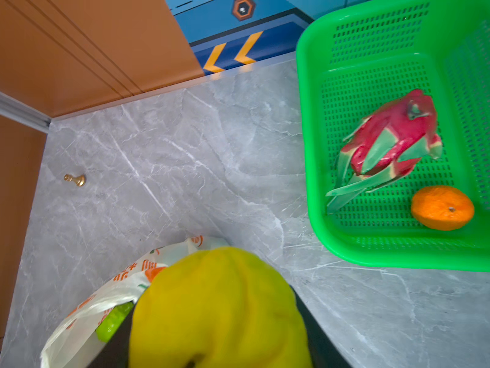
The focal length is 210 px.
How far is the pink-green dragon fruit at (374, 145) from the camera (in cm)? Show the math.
Physical span ≈ 9.3 cm
Edge pixels: (362, 121), (393, 181)
Apparent span = √((393 - 362)² + (181 - 121)²) = 68 px
Depth = focal length · physical span / apparent span = 210 · 9.3 / 68 = 28.7 cm
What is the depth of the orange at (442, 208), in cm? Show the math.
Physical span ≈ 5.9 cm
Edge pixels: (442, 185), (442, 230)
Apparent span = 230 - 185 = 45 px
Depth = focal length · physical span / apparent span = 210 · 5.9 / 45 = 27.5 cm
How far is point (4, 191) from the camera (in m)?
0.612
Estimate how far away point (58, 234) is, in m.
0.567
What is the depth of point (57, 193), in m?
0.605
